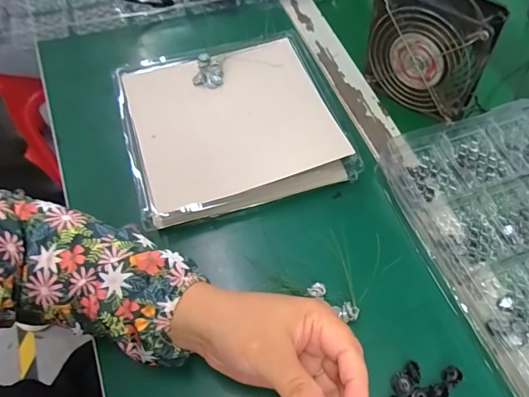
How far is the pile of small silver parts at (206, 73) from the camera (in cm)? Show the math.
Edge pixels: (207, 54), (207, 88)
True span: about 3.6 cm
Apparent span = 88 - 54 = 34 px
Focal length: about 410 px
Distance from the camera = focal length * true span / apparent span = 410 * 3.6 / 34 = 43.4 cm
